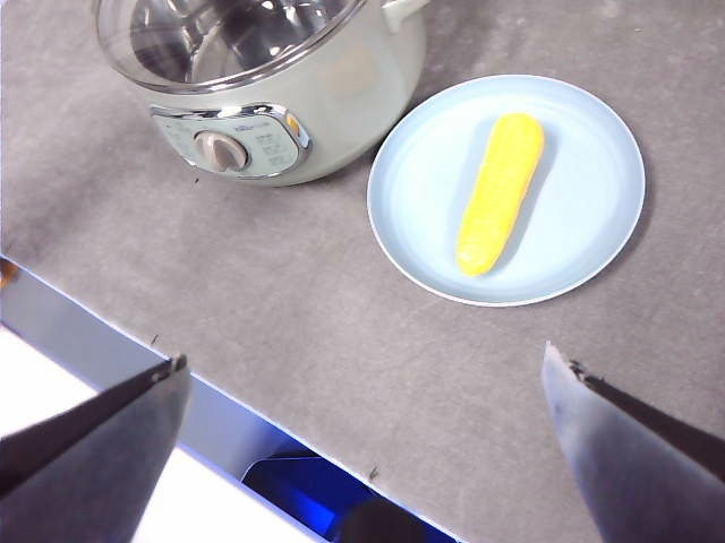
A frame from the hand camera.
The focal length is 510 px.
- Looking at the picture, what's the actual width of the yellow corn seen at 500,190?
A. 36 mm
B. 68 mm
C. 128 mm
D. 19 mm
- A.
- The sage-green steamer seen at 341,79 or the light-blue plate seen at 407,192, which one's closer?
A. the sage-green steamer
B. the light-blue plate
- A.
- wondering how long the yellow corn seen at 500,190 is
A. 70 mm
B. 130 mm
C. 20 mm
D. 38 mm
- B.
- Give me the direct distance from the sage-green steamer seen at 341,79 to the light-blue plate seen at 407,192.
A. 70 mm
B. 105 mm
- B.
